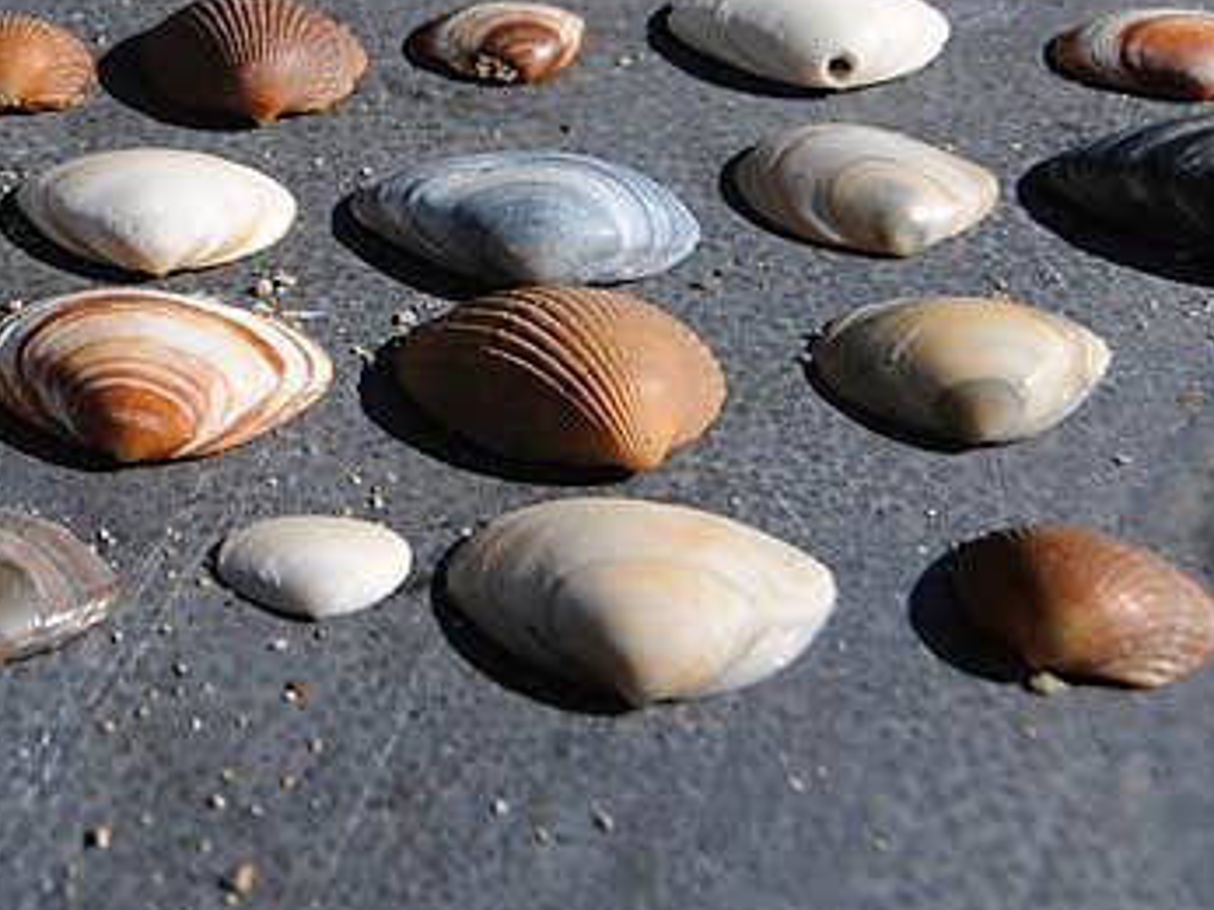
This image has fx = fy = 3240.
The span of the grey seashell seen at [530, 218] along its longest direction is 1.4 inches.
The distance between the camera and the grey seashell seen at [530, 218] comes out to 13.1 inches.
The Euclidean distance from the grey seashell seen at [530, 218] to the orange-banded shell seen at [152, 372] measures 1.8 inches.
